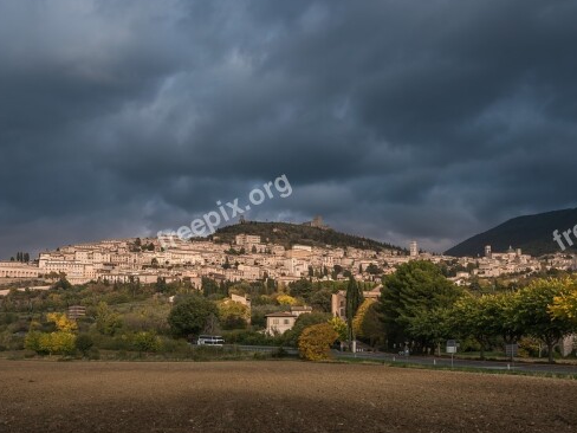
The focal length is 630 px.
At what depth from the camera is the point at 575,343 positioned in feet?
265

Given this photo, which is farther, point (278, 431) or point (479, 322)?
point (479, 322)

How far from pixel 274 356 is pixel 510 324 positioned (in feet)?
87.4

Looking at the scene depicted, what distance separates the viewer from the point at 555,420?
20.2m

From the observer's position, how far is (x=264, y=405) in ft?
81.1

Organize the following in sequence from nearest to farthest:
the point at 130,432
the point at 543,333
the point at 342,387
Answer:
the point at 130,432 < the point at 342,387 < the point at 543,333

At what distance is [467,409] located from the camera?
2329cm

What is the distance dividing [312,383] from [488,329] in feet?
125

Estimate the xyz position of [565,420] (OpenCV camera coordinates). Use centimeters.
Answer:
(865, 640, 1999)

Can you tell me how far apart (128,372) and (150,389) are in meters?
18.0

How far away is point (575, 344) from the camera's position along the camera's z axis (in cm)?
8111

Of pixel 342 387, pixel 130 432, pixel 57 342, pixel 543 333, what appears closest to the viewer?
pixel 130 432

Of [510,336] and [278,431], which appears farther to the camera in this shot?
[510,336]

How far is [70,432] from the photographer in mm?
17789

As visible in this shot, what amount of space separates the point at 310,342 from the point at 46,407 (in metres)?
47.5

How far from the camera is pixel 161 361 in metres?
69.6

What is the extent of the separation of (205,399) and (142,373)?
2219 cm

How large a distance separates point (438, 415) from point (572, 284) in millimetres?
39901

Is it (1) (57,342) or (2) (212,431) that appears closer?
(2) (212,431)

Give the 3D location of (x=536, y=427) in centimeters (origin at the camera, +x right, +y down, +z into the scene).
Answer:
(724, 621, 1866)

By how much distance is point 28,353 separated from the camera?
243 feet

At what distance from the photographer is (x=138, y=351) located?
7777cm

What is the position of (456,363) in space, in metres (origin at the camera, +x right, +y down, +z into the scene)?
(15.89, 14.01, 60.20)
